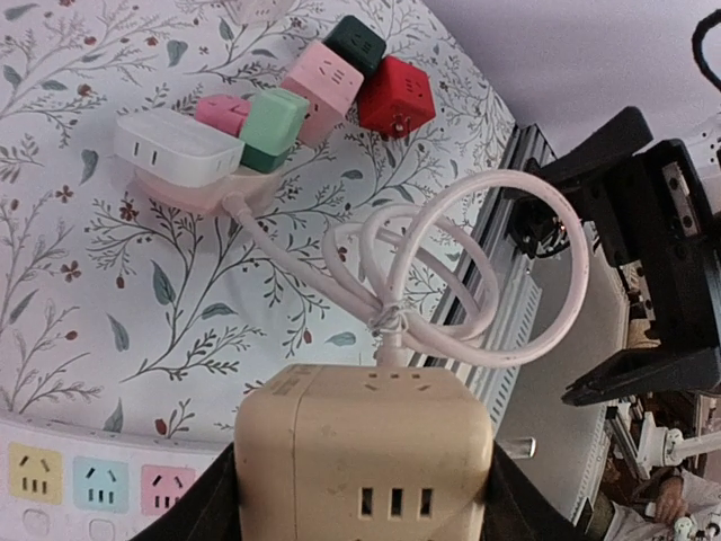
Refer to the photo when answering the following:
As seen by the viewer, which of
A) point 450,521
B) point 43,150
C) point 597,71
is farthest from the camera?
point 597,71

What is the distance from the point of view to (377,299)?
0.149 m

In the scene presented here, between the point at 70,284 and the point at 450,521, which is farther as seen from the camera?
the point at 70,284

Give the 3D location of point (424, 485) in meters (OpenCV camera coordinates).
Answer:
(0.014, 0.046, 0.071)

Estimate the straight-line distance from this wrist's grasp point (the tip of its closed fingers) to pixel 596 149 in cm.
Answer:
15.6

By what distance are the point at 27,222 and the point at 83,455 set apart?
154mm

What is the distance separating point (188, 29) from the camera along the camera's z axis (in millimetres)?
286

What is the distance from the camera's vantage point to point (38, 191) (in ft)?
0.648

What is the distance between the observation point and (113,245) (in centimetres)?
22.6

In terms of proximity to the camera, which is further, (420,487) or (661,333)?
(661,333)

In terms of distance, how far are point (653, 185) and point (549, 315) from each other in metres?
0.427

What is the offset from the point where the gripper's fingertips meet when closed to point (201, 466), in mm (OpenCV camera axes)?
(-97, 72, 110)

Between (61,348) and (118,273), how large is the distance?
0.214 ft

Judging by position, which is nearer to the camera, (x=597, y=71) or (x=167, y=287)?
(x=167, y=287)

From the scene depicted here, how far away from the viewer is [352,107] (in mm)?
384

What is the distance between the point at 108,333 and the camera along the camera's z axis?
214 mm

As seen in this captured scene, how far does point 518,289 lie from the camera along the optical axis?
0.495 meters

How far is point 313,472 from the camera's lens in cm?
7.2

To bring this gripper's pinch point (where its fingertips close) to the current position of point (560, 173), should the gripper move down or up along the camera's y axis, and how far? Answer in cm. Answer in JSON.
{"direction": "up", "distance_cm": 9.2}

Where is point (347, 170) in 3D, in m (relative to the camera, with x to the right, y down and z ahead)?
(-0.009, -0.090, 0.361)

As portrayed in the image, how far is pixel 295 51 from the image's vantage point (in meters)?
0.355

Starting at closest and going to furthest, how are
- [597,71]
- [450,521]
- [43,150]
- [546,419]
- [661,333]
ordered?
[450,521]
[661,333]
[43,150]
[546,419]
[597,71]

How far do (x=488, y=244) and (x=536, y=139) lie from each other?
1.097ft

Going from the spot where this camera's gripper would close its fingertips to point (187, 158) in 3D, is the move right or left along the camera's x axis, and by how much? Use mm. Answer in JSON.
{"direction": "left", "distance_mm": 78}

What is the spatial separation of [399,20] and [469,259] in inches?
14.09

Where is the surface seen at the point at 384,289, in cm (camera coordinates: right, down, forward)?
(1.1, 0.9, 14.6)

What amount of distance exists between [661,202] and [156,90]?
354mm
